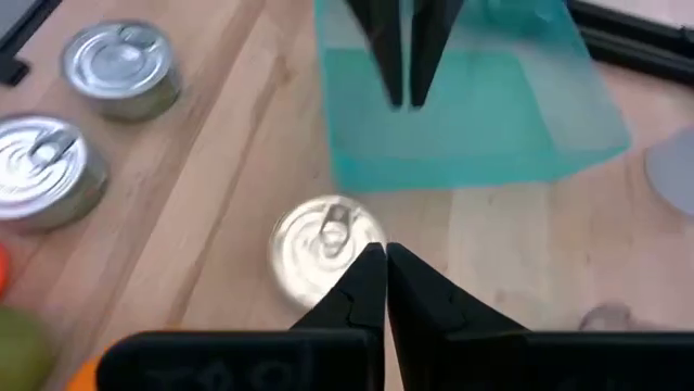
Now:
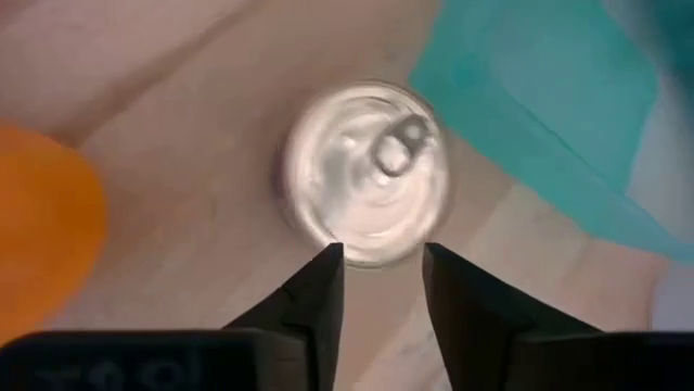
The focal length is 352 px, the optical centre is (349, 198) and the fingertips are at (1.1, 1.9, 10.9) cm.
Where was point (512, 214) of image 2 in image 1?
[465, 211]
